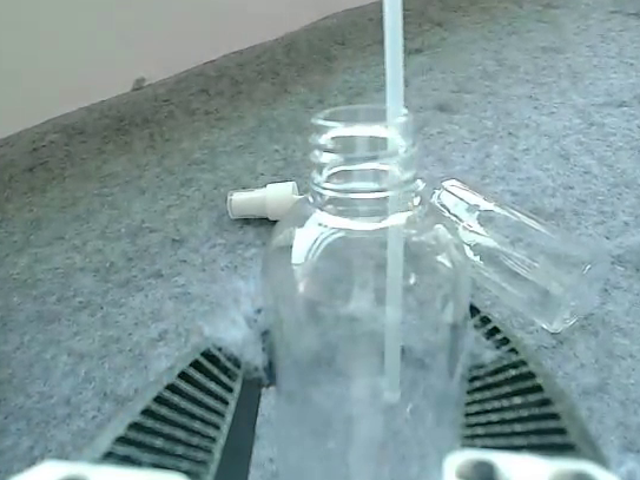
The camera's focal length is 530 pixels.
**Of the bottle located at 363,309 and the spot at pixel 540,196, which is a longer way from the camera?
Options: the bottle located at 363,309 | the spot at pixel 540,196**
the spot at pixel 540,196

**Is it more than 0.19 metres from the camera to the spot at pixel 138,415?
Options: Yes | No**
No

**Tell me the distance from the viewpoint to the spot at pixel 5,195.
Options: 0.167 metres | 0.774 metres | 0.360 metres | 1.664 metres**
0.360 metres

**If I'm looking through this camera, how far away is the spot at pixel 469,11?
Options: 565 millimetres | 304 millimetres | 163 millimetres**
565 millimetres

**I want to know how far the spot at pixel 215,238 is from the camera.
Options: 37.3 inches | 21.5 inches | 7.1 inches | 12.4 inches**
12.4 inches

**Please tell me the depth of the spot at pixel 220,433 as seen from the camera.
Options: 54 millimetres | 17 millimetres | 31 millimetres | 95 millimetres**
95 millimetres

